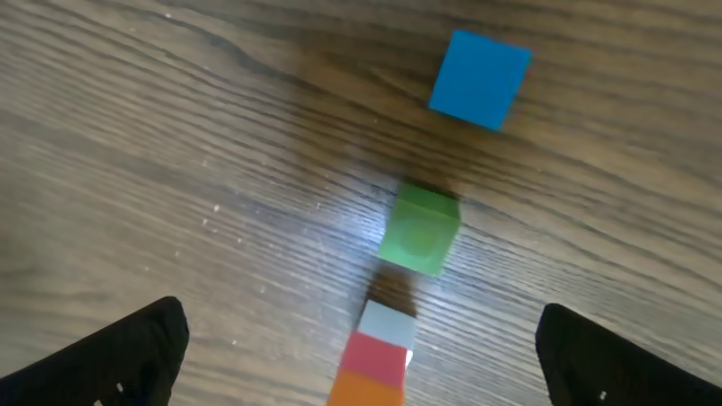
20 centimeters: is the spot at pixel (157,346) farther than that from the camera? no
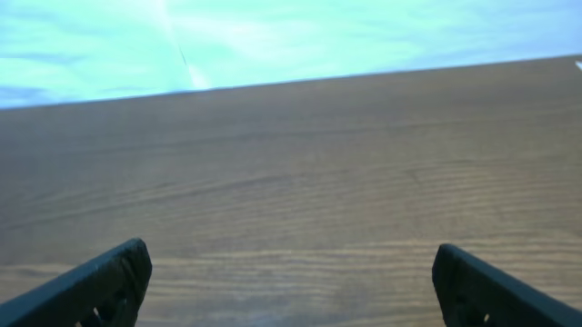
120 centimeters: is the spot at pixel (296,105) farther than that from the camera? no
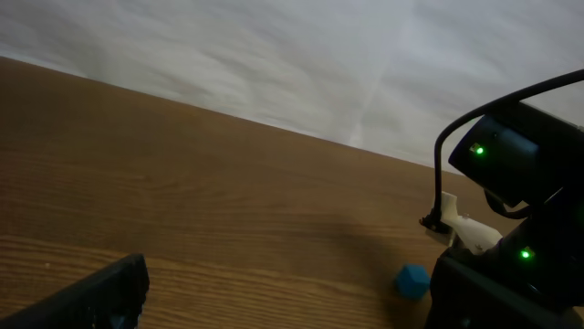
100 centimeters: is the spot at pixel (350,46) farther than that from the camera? no
